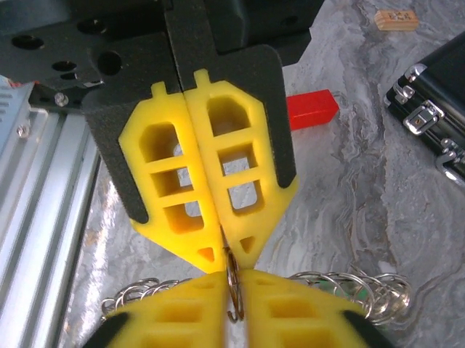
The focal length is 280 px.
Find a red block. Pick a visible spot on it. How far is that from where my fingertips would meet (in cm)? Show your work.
Where the fingertips would meet: at (236, 281), depth ≈ 9.3 cm
Red block: at (312, 109), depth ≈ 31.5 cm
Ahead = object depth − fingertip depth = 31.5 − 9.3 = 22.2 cm
Right of the fingertips ≈ 8.7 cm
Down from the fingertips ≈ -10.8 cm
Distance = √(ahead² + right² + down²) = √(22.2² + 8.7² + (-10.8)²) = 26.2 cm
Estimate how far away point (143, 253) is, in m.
0.26
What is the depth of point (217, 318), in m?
0.06
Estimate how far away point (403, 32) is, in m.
0.44
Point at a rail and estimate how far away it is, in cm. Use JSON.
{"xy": [43, 181], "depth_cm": 27.7}
